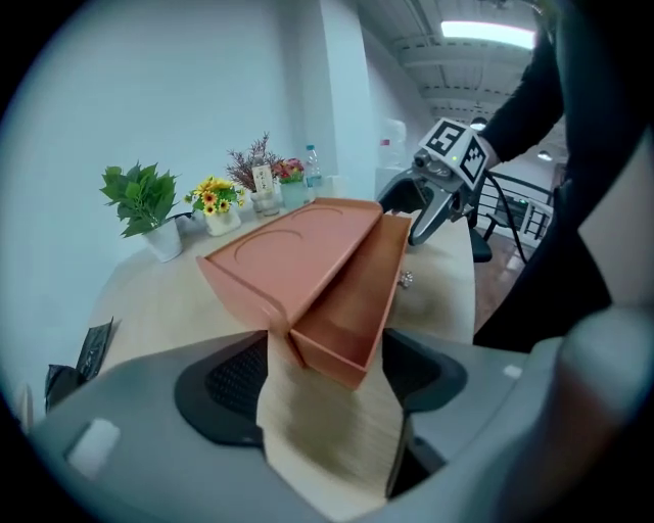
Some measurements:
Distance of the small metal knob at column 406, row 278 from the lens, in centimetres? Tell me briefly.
Approximately 20 cm.
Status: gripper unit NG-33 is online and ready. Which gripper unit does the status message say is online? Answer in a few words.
NG-33
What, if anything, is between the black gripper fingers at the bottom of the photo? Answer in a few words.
Nothing, just the tabletop
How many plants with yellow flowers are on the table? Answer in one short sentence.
There is one plant with yellow flowers.
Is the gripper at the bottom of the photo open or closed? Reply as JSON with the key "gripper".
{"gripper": "open"}
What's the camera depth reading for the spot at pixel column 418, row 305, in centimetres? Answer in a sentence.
I'd say 17 cm.
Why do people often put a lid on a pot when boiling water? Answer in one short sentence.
A lid traps heat, so the water boils faster.
